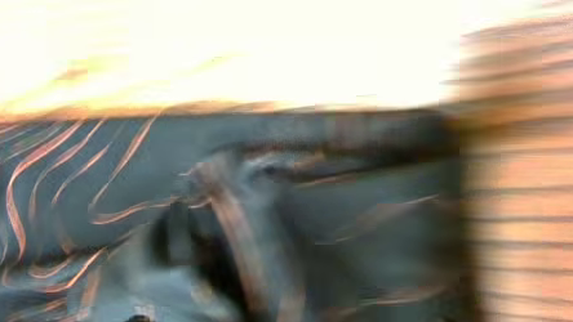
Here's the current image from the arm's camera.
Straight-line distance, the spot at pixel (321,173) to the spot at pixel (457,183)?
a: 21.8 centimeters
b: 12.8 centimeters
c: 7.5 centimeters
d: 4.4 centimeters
d
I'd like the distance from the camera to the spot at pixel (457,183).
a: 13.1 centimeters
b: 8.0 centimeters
a
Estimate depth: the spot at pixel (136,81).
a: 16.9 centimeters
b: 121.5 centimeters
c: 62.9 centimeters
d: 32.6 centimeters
a
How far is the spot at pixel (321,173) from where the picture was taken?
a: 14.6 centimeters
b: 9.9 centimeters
a
